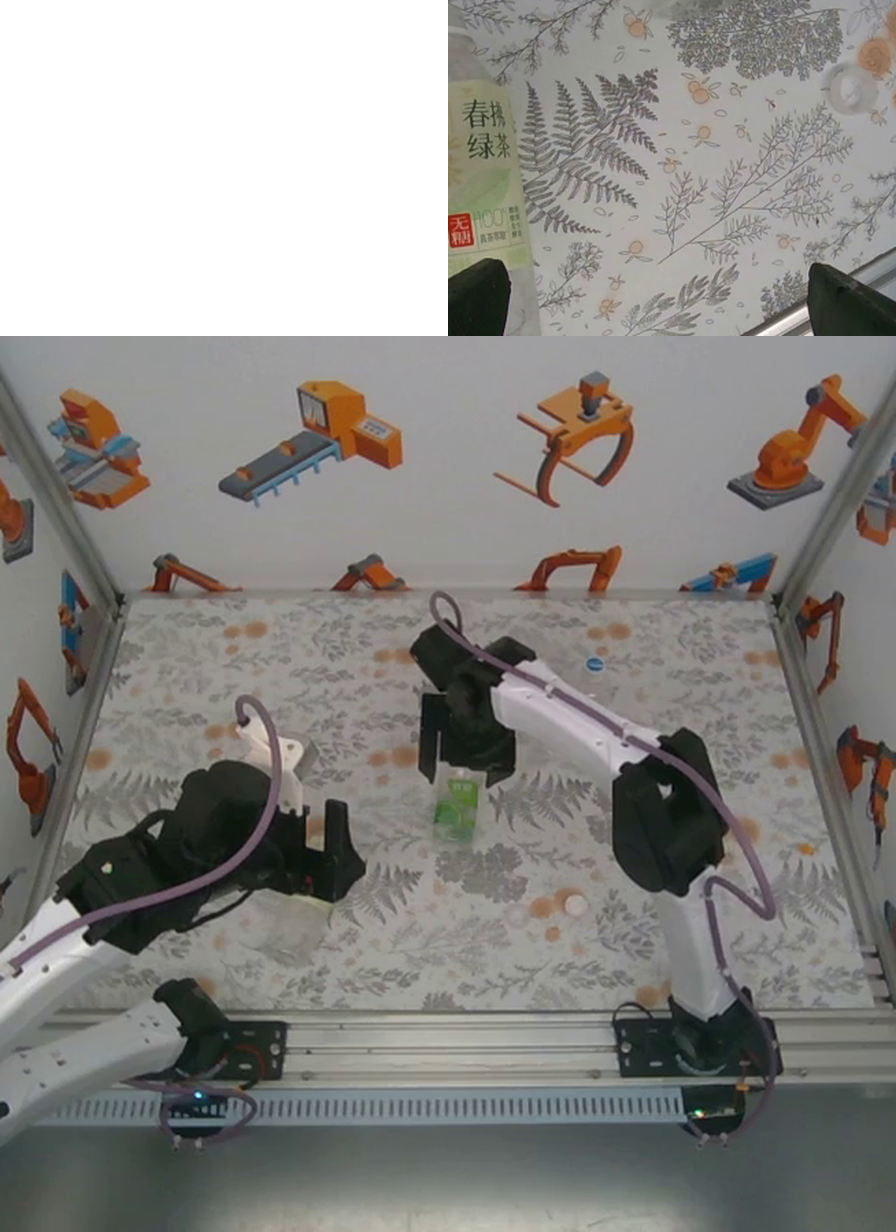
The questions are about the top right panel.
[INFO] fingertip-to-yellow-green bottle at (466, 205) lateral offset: left 94 millimetres
